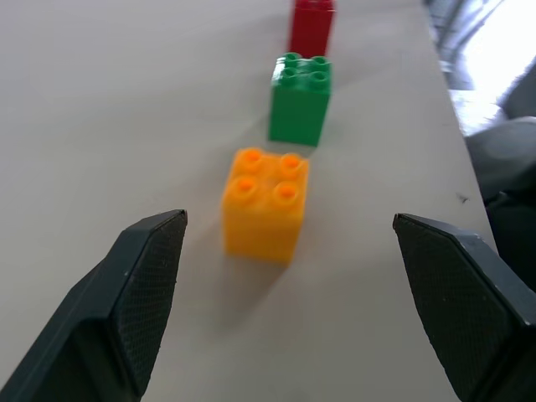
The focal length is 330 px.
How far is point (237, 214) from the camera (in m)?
0.134
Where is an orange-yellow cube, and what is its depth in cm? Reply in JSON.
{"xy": [265, 194], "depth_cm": 13.5}
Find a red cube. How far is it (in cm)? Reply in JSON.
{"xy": [313, 14], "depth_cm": 23.4}
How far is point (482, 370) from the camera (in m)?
0.063
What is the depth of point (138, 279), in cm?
6.6
